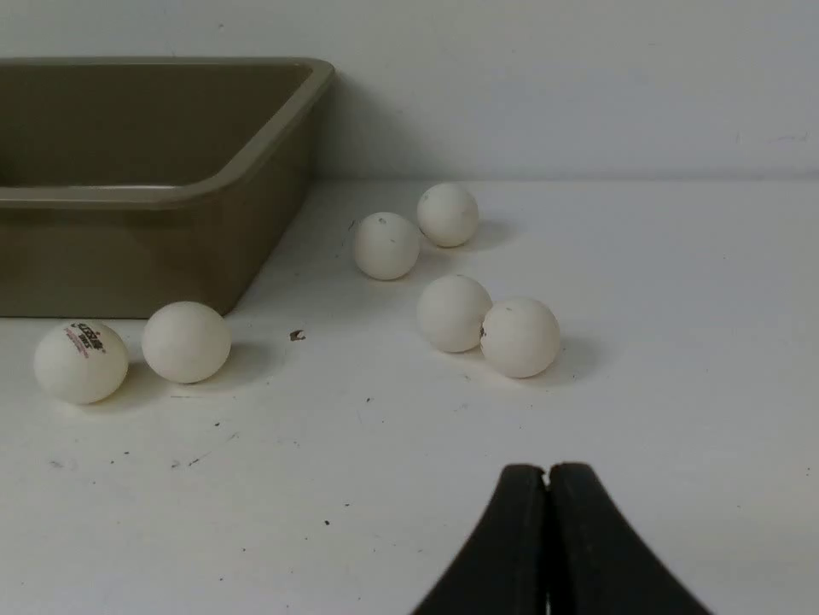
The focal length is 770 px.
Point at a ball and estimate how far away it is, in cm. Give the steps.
Position in the image: (82, 361)
Edges: (81, 320), (81, 404)
Apparent size = 404 - 320 = 84 px
Actual size ≈ 3.9 cm
Depth = focal length · actual size / apparent size = 770 · 3.9 / 84 = 35.8 cm
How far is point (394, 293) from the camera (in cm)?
45.4
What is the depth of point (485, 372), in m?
0.390
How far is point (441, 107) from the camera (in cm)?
55.6
